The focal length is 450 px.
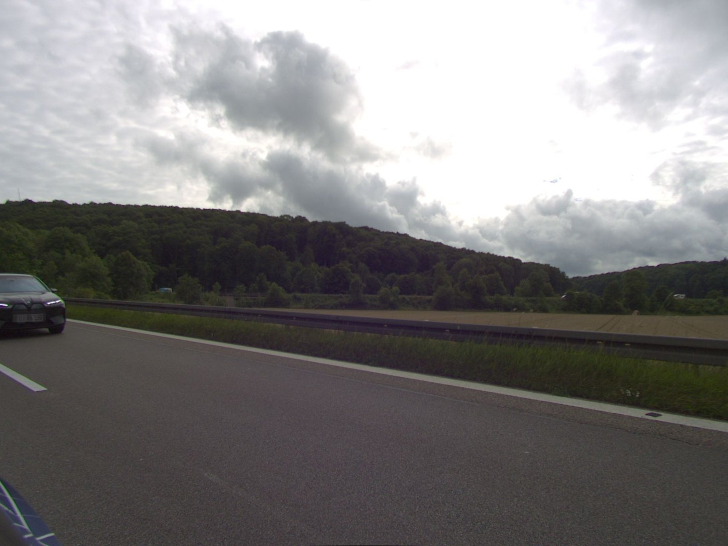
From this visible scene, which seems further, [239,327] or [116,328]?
[116,328]

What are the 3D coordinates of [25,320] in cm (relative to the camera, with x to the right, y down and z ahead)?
(-1049, 140, 1414)

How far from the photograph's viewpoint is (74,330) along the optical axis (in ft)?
46.9

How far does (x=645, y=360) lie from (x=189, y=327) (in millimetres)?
10508

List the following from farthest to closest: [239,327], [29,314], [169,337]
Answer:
1. [29,314]
2. [169,337]
3. [239,327]

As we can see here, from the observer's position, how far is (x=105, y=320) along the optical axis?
16.0 meters

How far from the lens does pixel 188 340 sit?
11.4m

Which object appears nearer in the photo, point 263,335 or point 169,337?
point 263,335

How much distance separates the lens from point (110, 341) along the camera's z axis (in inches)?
452

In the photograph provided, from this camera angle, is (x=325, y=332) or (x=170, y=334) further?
(x=170, y=334)

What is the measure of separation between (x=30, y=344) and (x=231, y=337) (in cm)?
498

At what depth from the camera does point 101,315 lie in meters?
16.4

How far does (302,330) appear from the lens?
10019mm

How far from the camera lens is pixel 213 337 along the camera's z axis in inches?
440

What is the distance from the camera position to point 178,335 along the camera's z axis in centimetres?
1224

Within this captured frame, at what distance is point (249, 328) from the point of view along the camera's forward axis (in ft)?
34.2

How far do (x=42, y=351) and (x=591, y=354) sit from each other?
1064 centimetres

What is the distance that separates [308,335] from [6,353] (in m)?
6.38

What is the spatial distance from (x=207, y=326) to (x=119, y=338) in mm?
2505

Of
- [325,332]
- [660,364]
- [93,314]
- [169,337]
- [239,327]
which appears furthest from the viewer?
[93,314]

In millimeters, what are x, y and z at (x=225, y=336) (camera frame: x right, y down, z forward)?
(-3318, 1460, 10951)

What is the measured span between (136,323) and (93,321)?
3530 mm

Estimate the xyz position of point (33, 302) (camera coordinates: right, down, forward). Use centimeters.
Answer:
(-1049, 89, 1452)
